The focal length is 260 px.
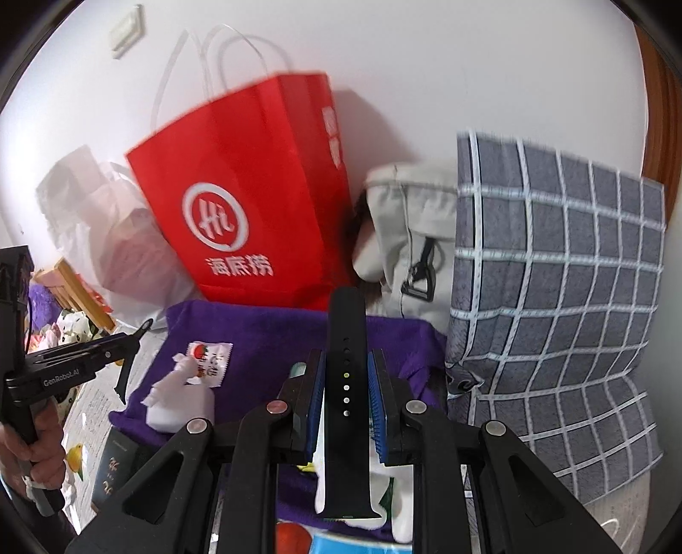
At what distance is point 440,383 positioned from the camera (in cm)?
21.3

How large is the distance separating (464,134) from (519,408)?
22.9 cm

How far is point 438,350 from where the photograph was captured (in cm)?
23.1

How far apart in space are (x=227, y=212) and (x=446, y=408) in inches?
10.73

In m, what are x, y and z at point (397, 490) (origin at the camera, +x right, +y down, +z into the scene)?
(0.031, 0.122, 0.123)

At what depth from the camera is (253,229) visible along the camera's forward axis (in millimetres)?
245

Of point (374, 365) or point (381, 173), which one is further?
point (381, 173)

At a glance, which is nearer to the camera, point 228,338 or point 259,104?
point 259,104

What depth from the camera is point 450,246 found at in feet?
0.693

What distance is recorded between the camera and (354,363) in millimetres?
117

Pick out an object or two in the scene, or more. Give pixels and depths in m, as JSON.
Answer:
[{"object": "grey checked cushion", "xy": [554, 298], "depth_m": 0.154}]

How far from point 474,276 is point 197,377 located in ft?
1.024

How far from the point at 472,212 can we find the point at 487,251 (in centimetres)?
2.7

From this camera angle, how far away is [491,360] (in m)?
0.182

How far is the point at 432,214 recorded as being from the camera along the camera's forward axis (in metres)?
0.208

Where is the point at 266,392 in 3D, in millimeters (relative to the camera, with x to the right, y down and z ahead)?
(-86, 111, 259)

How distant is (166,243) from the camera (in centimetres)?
34.9

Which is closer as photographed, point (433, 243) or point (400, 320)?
point (433, 243)
